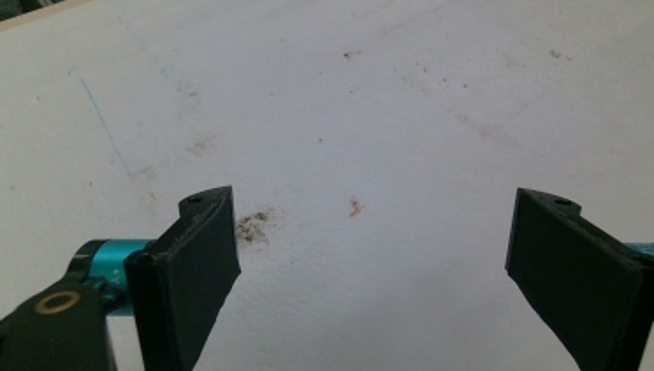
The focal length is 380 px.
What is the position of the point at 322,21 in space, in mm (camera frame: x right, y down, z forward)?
(-4, -141, 331)

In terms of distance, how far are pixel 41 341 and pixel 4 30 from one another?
1.451 ft

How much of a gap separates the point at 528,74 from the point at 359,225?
17.1cm

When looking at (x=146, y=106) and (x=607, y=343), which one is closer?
(x=607, y=343)

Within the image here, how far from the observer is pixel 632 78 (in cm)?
24.9

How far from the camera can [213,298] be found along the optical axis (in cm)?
8.7

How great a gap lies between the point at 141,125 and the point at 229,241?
0.654ft

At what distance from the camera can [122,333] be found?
0.552ft

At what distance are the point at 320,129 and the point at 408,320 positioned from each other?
130mm

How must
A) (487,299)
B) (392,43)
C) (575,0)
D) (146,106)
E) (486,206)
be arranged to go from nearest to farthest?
1. (487,299)
2. (486,206)
3. (146,106)
4. (392,43)
5. (575,0)

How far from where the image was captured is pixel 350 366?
0.496 feet

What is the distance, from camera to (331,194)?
0.684 feet

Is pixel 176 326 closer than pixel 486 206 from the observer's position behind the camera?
Yes

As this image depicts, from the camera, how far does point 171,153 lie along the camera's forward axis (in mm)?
240

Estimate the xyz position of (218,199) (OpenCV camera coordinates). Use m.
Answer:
(-0.027, 0.004, 0.095)

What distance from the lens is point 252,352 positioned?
158 millimetres

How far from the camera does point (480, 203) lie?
0.642ft

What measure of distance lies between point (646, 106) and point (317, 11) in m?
0.258

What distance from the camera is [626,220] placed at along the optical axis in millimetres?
181

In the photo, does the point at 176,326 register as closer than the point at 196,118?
Yes

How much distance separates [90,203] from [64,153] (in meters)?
0.055

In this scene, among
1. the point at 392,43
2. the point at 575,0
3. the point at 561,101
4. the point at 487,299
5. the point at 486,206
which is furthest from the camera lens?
the point at 575,0

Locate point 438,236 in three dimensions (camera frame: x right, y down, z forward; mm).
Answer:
(55, 25, 185)
